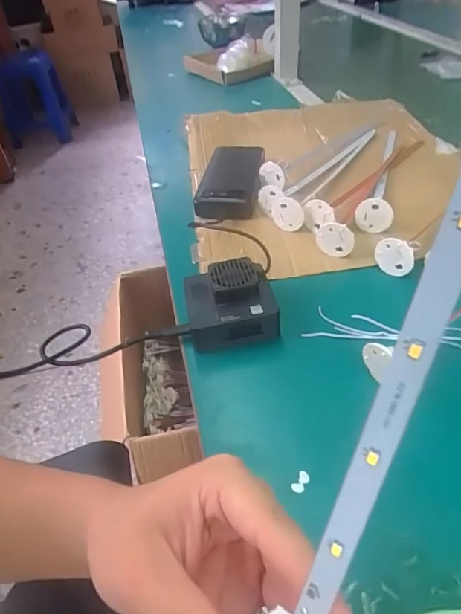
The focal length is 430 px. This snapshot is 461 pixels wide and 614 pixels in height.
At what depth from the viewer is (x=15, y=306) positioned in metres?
1.680

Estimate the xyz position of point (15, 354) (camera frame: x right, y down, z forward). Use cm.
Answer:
(-75.0, 16.8, 149.2)

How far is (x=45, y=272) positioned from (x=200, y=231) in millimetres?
1593

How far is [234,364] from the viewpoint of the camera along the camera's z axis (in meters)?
0.372

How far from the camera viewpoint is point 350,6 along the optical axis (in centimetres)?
150.5

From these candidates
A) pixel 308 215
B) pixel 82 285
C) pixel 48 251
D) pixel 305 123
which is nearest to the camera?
pixel 308 215

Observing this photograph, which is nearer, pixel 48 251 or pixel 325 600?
pixel 325 600

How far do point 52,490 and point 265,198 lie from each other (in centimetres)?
37.7

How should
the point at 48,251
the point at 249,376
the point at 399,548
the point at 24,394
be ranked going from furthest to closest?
the point at 48,251 > the point at 24,394 > the point at 249,376 > the point at 399,548

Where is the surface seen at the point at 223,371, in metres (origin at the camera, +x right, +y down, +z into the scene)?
(-0.006, 0.056, 0.372)

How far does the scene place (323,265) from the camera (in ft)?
1.538

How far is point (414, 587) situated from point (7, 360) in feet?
4.994

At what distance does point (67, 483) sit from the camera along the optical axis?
0.841 feet

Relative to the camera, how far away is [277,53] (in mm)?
879

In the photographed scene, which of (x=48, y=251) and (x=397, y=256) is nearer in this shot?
(x=397, y=256)

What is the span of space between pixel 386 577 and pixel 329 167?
0.491 metres

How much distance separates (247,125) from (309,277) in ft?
1.236

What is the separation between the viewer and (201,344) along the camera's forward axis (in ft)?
1.210

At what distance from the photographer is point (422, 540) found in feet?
0.823

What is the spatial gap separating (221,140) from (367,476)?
679 mm

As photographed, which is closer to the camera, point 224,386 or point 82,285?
point 224,386

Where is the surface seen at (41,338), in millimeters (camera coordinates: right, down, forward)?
(-708, 118, 1597)

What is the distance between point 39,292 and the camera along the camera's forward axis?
1.727m
